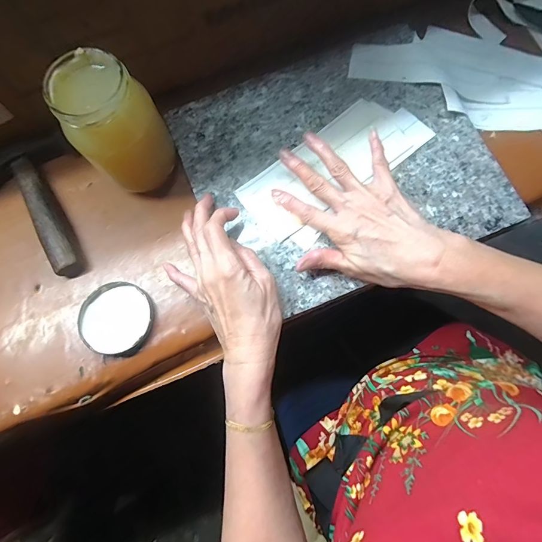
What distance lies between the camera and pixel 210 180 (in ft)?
1.208

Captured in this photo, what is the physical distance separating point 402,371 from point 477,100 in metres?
0.324

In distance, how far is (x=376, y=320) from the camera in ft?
1.835

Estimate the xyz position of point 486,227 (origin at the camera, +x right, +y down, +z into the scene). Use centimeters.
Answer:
(21.2, -4.3, 34.2)

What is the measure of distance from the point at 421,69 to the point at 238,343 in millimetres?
356

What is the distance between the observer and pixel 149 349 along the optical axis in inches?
13.62

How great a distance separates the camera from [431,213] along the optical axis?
34.9 centimetres

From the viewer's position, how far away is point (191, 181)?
36.9 cm

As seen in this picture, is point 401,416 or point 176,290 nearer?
point 401,416

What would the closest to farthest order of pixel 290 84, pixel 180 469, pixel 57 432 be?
pixel 290 84 < pixel 57 432 < pixel 180 469

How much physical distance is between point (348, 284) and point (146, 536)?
2.951ft

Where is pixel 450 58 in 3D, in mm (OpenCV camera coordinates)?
(206, -244, 400)

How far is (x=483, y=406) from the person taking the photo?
0.891ft

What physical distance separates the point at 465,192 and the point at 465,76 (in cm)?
14.9

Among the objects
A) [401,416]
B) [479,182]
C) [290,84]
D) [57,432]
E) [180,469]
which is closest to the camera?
[401,416]

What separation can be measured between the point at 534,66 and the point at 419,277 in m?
0.317

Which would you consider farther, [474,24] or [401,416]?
[474,24]

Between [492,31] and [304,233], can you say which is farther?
[492,31]

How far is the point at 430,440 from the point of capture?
0.916ft

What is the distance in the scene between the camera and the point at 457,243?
0.918 ft

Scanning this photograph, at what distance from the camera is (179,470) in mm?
963

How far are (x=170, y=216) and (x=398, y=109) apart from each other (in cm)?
27.3

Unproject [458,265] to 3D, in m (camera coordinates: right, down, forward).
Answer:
(0.147, -0.004, 0.274)
